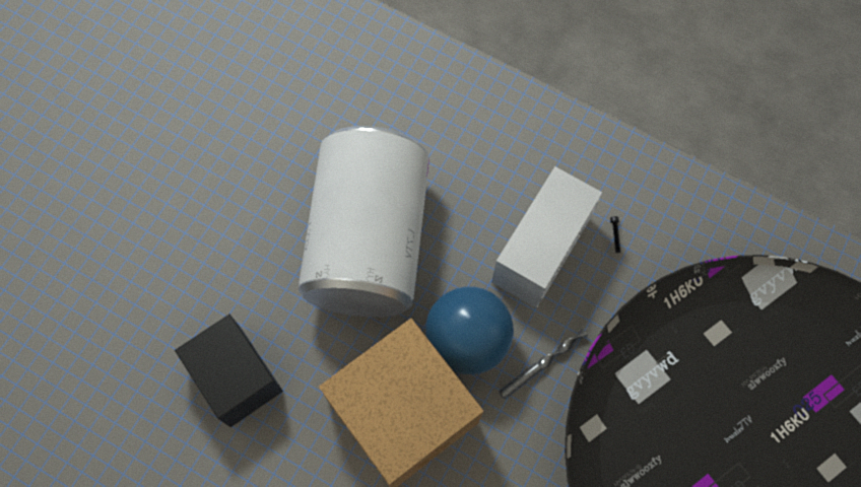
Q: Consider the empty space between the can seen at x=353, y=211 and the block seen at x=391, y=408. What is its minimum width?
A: 0.4 inches.
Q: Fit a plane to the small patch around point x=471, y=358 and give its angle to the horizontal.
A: 53 deg.
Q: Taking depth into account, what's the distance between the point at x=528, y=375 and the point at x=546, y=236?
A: 3.7 inches.
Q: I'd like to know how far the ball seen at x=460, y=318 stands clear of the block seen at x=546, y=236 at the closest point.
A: 0.6 inches.
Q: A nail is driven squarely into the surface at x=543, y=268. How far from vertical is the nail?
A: 0 deg.
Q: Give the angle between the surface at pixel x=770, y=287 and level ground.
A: 35 deg.
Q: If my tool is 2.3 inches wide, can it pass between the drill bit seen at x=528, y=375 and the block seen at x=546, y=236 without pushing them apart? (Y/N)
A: N.
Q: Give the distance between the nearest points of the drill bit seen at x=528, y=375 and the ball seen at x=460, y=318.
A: 0.7 inches.
